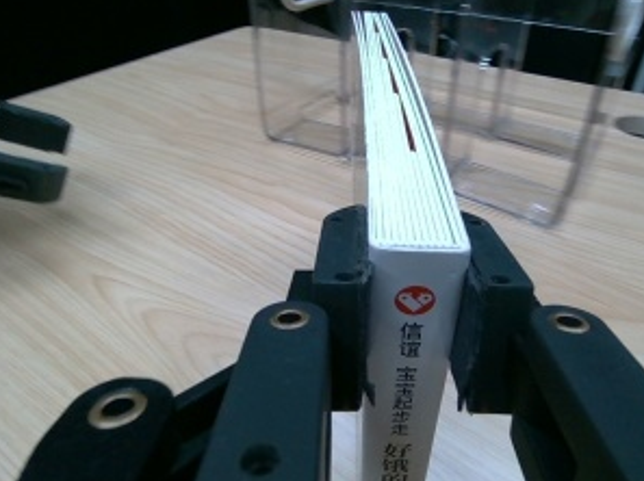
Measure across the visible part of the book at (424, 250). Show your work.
Real span ≈ 1.7 cm
Opposite edges: (370, 251), (470, 250)
Span in the image = √((470 - 370)² + (251 - 250)²) = 100 px
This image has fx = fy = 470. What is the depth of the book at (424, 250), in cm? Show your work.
Distance = focal length · real span / span in the image = 470 · 1.7 / 100 = 8.0 cm
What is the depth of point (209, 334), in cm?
22.8
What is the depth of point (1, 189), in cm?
24.7
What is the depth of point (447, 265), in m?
0.079
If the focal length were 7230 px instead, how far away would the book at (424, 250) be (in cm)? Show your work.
Distance = focal length · real span / span in the image = 7230 · 1.7 / 100 = 122.9 cm
